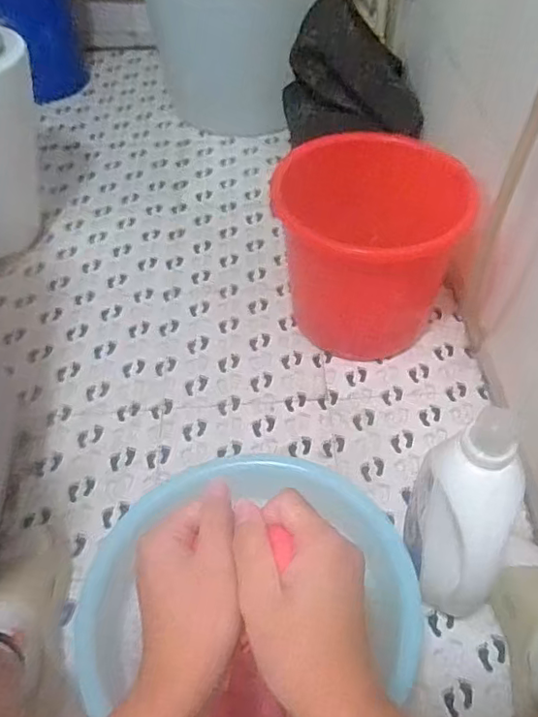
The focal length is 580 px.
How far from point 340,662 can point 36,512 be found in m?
0.750

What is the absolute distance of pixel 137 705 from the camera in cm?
30.7

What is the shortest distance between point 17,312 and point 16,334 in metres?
0.060

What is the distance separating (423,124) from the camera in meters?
1.375

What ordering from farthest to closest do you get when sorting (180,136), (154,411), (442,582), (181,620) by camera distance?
(180,136), (154,411), (442,582), (181,620)

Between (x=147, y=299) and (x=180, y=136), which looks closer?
(x=147, y=299)

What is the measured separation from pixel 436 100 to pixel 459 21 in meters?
0.171

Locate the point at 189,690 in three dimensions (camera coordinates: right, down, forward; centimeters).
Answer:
(-4.2, 17.8, 30.9)

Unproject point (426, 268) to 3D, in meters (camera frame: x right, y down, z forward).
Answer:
(0.267, -0.151, 0.979)

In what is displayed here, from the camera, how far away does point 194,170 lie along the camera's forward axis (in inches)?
60.04

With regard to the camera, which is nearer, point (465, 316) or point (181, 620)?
point (181, 620)

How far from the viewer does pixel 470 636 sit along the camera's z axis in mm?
781

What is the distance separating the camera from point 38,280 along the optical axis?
1.281 meters

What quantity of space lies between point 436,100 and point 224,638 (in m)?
1.318

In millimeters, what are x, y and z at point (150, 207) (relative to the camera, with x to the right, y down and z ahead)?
(-279, -357, 1429)

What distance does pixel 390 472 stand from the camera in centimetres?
94.6

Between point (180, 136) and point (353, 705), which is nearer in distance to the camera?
point (353, 705)

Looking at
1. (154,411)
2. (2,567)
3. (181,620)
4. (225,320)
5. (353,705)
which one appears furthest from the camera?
(225,320)

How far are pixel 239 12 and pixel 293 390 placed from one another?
3.375 feet

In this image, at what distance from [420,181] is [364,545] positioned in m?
0.594

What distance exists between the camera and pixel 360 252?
98.6 centimetres

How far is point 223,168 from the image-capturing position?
5.052 feet

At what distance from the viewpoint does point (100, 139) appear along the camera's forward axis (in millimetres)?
1592
